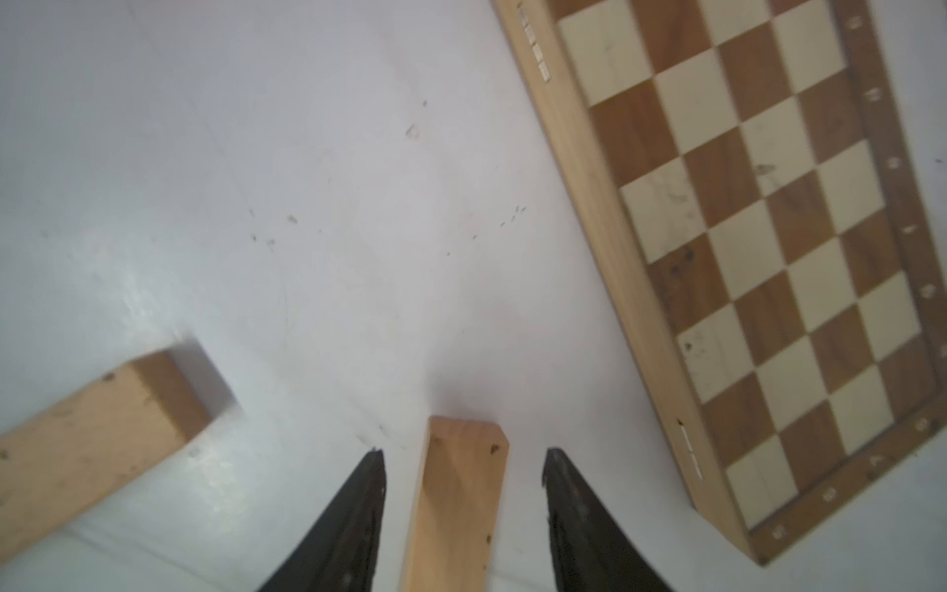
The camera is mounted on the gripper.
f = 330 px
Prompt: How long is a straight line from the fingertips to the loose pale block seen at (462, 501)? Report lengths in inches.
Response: 0.8 in

